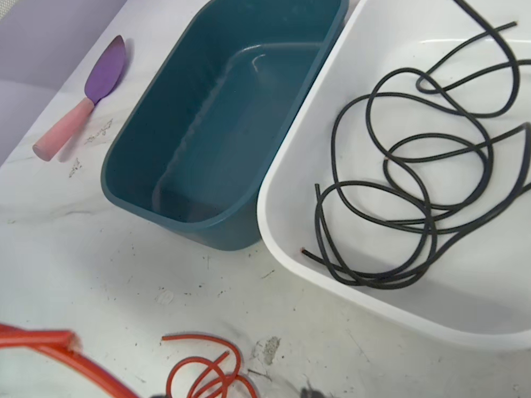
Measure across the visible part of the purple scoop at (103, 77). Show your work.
Physical span ≈ 9.8 cm
Edges: (92, 101), (122, 39)
Apparent span = √((122 - 92)² + (101 - 39)²) = 69 px
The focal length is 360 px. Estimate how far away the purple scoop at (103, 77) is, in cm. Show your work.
Depth = focal length × physical span / apparent span = 360 × 9.8 / 69 = 51.1 cm
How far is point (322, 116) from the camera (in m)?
0.261
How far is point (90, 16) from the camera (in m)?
0.636
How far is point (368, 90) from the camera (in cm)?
30.2
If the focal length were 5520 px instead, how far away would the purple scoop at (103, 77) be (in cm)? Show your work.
Depth = focal length × physical span / apparent span = 5520 × 9.8 / 69 = 784.0 cm
